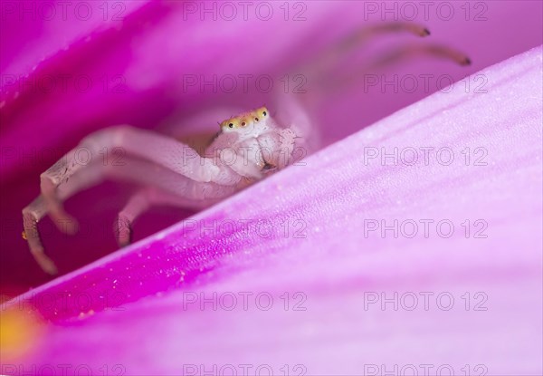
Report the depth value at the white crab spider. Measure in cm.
approximately 4.1cm
